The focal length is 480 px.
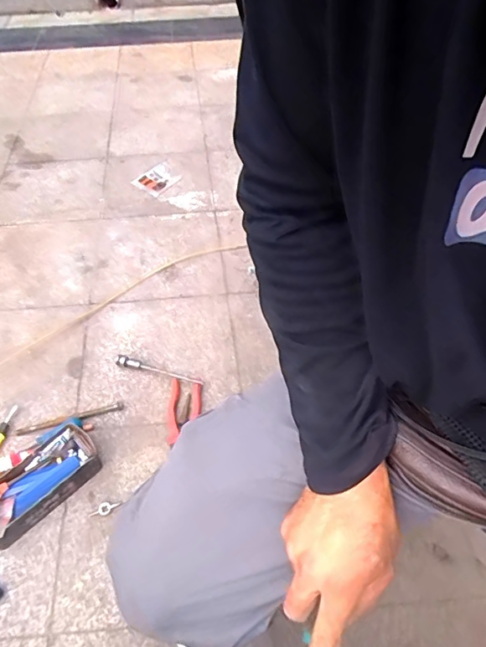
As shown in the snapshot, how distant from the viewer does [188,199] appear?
1288 millimetres

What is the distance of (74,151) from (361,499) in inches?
55.46

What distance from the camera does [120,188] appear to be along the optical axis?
4.383ft

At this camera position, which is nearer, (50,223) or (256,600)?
(256,600)

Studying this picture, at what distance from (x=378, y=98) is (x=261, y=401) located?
362 mm

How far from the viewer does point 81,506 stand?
761 mm

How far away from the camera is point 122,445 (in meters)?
0.830

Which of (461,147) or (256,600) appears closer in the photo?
(461,147)

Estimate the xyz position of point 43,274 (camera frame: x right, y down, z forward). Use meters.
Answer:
(-0.466, -0.116, 1.092)

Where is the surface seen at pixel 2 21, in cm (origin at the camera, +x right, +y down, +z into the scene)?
(-119.8, -151.3, 226.9)

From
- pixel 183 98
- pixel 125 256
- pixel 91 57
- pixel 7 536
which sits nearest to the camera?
pixel 7 536

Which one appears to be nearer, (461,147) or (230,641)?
(461,147)

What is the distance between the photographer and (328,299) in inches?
14.89

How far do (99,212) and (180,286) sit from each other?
38.0 cm

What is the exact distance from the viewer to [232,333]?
39.55 inches

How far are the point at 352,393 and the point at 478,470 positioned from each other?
0.328ft

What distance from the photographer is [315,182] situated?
33.4 centimetres

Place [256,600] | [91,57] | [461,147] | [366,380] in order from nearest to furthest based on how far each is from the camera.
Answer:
[461,147], [366,380], [256,600], [91,57]

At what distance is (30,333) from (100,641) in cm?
57.1

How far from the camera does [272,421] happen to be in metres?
0.505

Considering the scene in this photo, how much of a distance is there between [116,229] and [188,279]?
0.280 meters

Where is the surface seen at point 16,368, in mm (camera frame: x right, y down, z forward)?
(-439, 87, 912)

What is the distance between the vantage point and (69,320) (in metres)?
0.995
